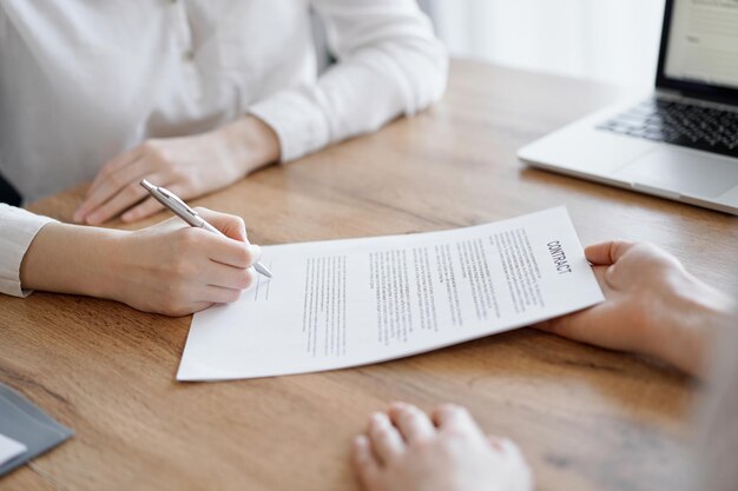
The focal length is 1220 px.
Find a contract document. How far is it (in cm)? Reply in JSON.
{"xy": [393, 299], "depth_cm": 87.7}
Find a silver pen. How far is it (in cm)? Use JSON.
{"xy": [189, 214], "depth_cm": 90.9}
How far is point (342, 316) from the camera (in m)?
0.869
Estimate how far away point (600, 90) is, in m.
1.252
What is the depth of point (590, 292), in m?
0.847
